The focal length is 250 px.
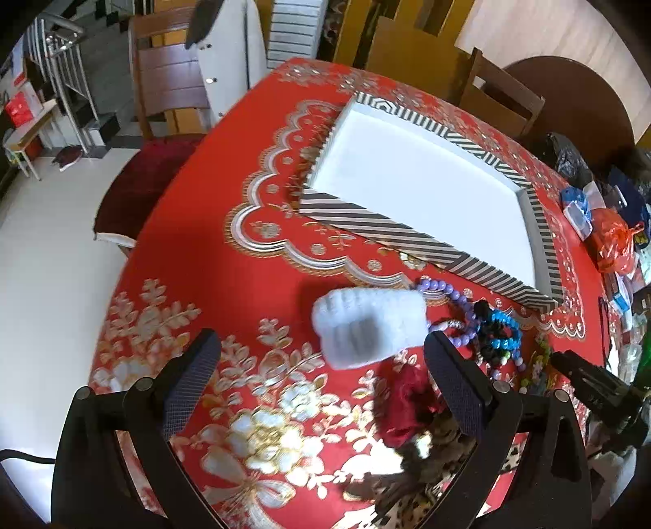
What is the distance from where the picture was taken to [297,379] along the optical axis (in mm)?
159

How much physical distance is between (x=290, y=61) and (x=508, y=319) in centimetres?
58.9

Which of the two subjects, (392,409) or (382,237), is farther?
(382,237)

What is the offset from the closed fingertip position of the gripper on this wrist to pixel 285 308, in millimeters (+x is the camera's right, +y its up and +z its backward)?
(-27, 4, -50)

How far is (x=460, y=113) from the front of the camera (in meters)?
0.440

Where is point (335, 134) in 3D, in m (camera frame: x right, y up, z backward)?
(0.014, 0.148, -0.255)

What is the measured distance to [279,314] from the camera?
0.583 ft

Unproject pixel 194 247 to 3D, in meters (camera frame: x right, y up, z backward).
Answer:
(-0.106, 0.016, -0.188)

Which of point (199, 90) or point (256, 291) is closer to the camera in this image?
point (256, 291)

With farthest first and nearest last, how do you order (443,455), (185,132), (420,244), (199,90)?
(185,132) > (199,90) > (420,244) > (443,455)

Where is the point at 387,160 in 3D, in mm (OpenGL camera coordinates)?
(78, 127, -275)

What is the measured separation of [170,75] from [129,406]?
886mm

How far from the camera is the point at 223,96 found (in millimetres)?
593

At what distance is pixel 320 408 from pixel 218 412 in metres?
0.070

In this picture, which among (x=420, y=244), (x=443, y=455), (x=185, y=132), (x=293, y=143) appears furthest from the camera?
(x=185, y=132)

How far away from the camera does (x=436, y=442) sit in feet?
0.415

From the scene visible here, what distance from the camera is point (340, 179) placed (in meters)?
0.246

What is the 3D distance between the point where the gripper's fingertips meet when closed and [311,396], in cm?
6.1

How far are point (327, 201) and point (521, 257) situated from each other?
27.1 centimetres

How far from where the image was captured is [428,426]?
0.468ft

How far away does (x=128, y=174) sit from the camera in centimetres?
57.5

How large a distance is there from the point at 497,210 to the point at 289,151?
0.289 meters

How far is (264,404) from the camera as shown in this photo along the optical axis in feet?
0.486

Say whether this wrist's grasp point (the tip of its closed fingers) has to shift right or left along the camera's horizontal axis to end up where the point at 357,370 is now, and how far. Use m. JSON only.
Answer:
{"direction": "right", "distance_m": 0.025}

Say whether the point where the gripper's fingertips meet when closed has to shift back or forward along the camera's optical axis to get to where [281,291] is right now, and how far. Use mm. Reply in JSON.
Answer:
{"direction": "forward", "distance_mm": 55}

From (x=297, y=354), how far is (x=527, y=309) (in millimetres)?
272

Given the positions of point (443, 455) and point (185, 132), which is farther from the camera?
point (185, 132)
